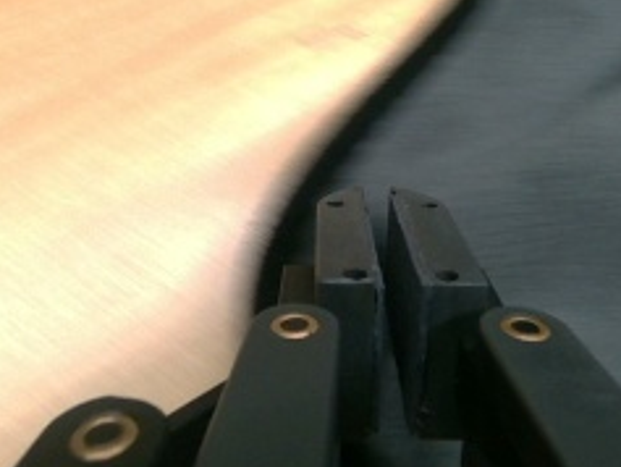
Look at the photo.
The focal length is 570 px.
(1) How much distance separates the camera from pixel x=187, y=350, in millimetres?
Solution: Looks like 113 millimetres.
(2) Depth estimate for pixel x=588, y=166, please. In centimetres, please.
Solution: It's about 13.2 centimetres away.
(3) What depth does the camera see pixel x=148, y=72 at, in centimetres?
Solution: 13.8 centimetres from the camera.
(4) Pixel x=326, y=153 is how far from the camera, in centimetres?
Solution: 13.6 centimetres, roughly.
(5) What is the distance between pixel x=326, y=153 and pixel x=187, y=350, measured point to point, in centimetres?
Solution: Straight line: 5.5 centimetres.
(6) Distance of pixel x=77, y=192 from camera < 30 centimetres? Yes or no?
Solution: Yes
